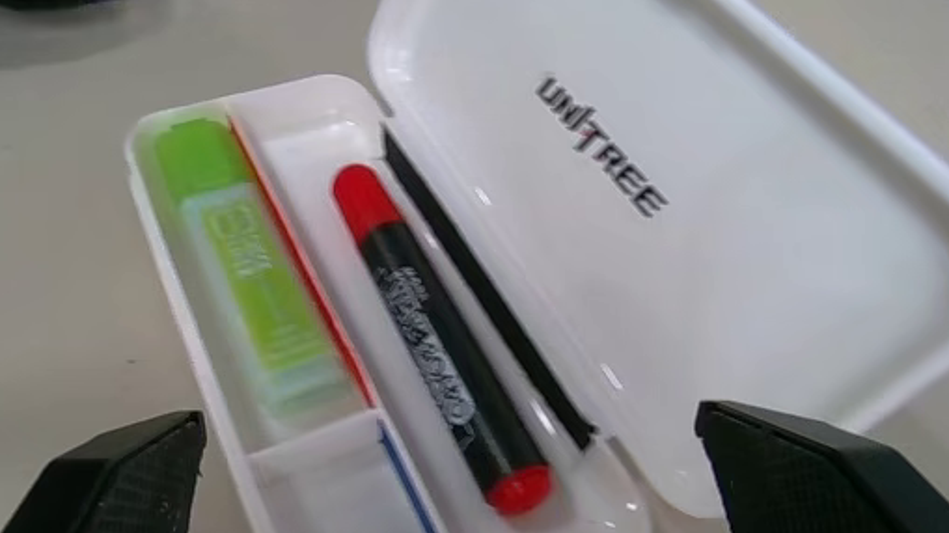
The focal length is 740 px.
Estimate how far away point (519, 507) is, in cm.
18.1
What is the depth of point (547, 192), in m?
0.203
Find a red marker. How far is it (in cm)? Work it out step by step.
Location: (504, 457)
Edges: (412, 353), (464, 324)
Apparent size = sqrt((464 - 412)**2 + (353 - 324)**2) = 60 px
Actual size ~ 1.6 cm
Distance = focal length * actual size / apparent size = 740 * 1.6 / 60 = 19.7 cm
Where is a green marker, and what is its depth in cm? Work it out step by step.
Location: (291, 364)
Edges: (209, 283), (281, 248)
Apparent size = sqrt((281 - 209)**2 + (283 - 248)**2) = 80 px
Actual size ~ 2.3 cm
Distance = focal length * actual size / apparent size = 740 * 2.3 / 80 = 21.3 cm
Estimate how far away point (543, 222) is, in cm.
20.5
